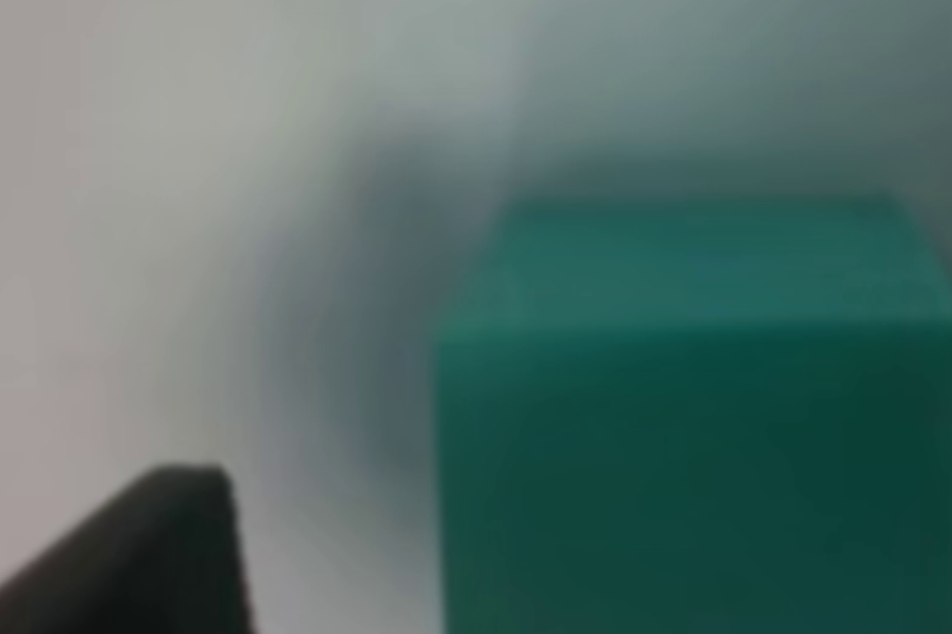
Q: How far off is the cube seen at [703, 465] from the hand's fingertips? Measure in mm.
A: The fingertips are 13 millimeters from the cube seen at [703, 465].
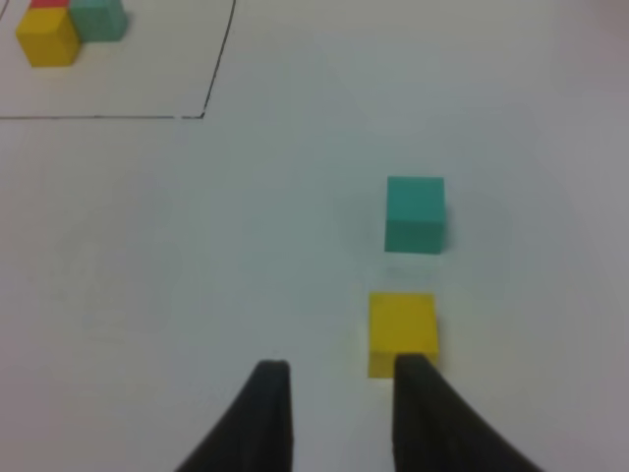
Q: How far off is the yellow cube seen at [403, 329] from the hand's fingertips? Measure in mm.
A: The fingertips are 247 millimeters from the yellow cube seen at [403, 329].
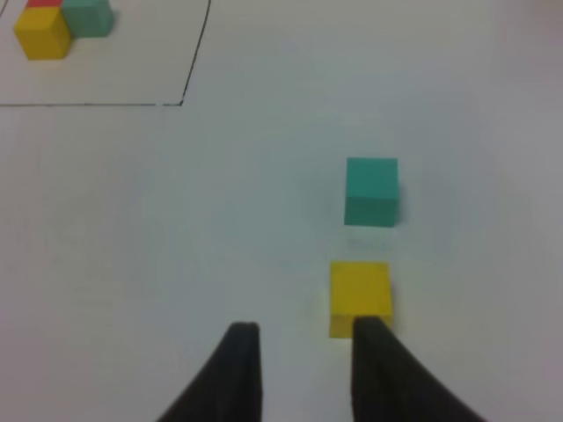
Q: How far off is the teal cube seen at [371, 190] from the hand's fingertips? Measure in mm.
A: The fingertips are 300 millimeters from the teal cube seen at [371, 190].
